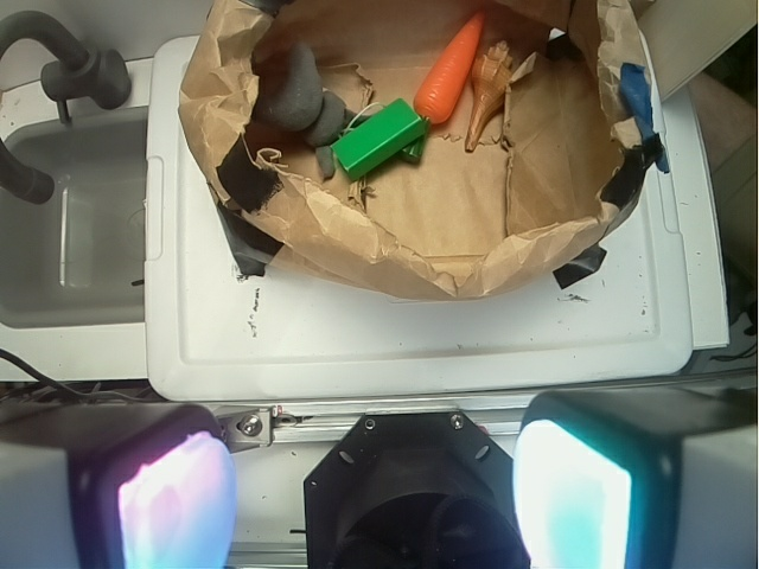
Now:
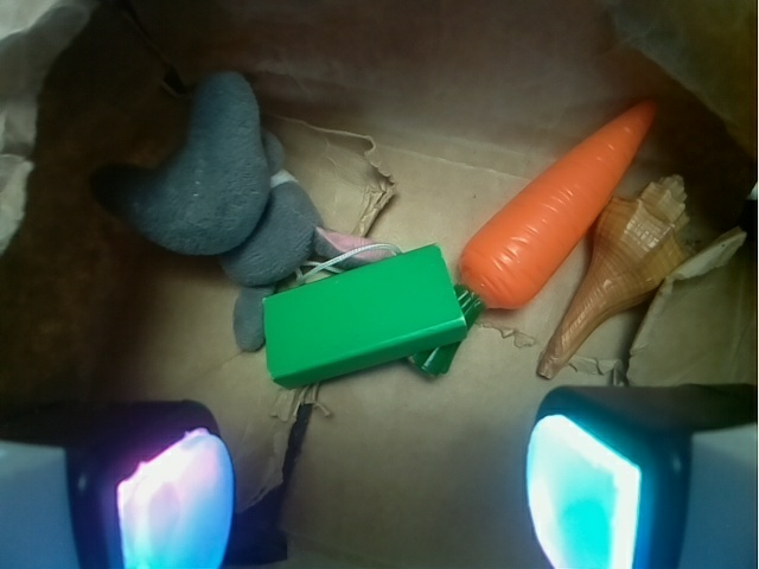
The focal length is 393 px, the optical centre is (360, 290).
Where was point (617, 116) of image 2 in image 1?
[467, 23]
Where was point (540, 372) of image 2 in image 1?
[466, 149]
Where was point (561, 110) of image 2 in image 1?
[440, 28]
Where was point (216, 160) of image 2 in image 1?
[304, 77]
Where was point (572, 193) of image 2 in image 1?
[453, 60]
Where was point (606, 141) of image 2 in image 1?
[463, 34]
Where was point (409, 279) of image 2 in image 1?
[393, 113]
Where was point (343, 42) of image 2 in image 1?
[331, 23]
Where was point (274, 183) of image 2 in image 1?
[323, 90]
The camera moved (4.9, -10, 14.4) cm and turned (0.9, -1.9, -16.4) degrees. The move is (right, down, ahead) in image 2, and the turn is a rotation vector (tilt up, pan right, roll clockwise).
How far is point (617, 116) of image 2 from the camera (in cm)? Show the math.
Same point in image 1: (467, 23)
Lens distortion: too large to triangulate
Estimated depth ≈ 13.2 cm
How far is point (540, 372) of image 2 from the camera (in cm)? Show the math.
Same point in image 1: (466, 149)
Lens distortion: small
Corrected for the turn = (466, 149) rotated by (-0.9, 1.9, 16.4) degrees = (514, 192)
Shift in y = 192 − 372 = -180 px
Pixels from centre = 192 − 290 = -98 px
Depth = (focal length × move down − pixels from centre × move ahead) / shift = (393 × (-10) − (-98) × 14.4) / (-180) = (-3930 − (-1411.2)) / (-180) = -2518.8 / (-180) = 14.0 cm
